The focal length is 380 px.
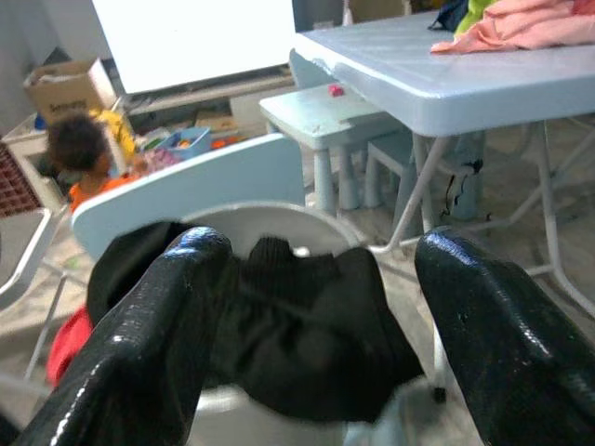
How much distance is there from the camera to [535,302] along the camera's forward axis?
65 millimetres

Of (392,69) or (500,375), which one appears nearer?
(500,375)

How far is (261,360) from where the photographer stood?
0.293 meters

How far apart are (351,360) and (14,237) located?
3.380 feet

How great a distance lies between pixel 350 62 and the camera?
620 millimetres

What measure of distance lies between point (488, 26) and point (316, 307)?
48.2cm

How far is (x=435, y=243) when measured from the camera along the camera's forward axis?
0.307ft

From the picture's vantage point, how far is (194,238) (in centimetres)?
9.2

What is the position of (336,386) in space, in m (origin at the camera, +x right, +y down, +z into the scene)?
(0.026, 0.123, 0.289)

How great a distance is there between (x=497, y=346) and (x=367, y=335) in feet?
0.891

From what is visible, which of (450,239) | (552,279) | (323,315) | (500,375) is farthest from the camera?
(552,279)

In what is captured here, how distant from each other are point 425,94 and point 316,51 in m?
0.497

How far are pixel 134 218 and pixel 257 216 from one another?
0.178 metres

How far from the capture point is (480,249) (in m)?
0.082

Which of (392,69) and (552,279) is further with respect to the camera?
(552,279)

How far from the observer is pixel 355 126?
1137 millimetres

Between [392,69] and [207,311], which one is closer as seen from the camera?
[207,311]

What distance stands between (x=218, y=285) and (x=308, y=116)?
3.980 feet

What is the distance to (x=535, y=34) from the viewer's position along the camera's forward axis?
511 millimetres

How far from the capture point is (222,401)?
0.966ft

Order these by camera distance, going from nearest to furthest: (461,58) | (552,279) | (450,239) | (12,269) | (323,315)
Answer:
(450,239)
(323,315)
(461,58)
(12,269)
(552,279)

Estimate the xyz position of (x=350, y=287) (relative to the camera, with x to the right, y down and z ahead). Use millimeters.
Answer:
(49, 64, 382)

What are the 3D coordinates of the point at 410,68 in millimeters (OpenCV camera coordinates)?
(149, -214, 519)
